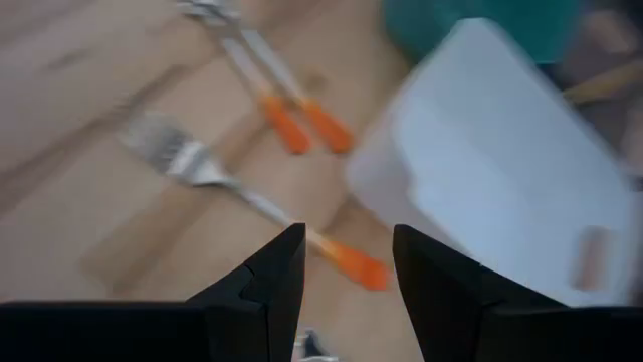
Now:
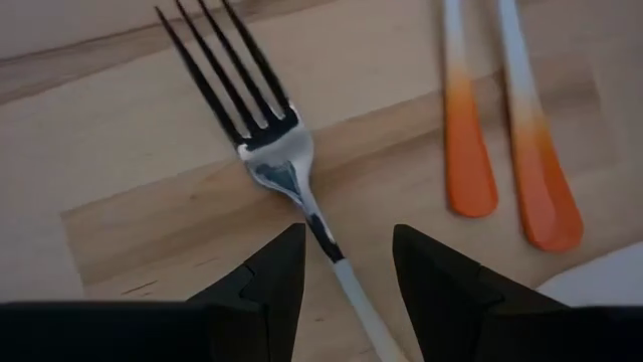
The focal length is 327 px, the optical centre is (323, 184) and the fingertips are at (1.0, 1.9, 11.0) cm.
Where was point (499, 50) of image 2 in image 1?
[272, 76]
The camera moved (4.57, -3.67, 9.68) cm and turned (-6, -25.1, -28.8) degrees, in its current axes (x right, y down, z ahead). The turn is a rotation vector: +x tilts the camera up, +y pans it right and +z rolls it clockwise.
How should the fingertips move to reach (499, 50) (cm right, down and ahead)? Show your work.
Same point in image 1: (272, 76)
Lens distortion: small
With the camera's turn undone = (272, 76) rotated by (6, 25.1, 28.8) degrees = (489, 54)
Disparity in x = 489 − 499 = -10 px
Pixels from centre = 489 − 323 = 166 px
Depth = (focal length × move right − pixels from centre × move ahead) ÷ disparity = (327 × 4.57 − 166 × 9.68) ÷ (-10) = (1494.39 − 1606.88) ÷ (-10) = -112.49 ÷ (-10) = 11.2 cm
Right of the camera ≈ 6.2 cm
Down from the camera ≈ -4.7 cm
Offset = (right, down, depth) − fingertips = (6.2, -4.7, 11.2) − (1.0, 1.9, 11.0) = (5.2, -6.6, 0.2) cm
Between the fingers? no
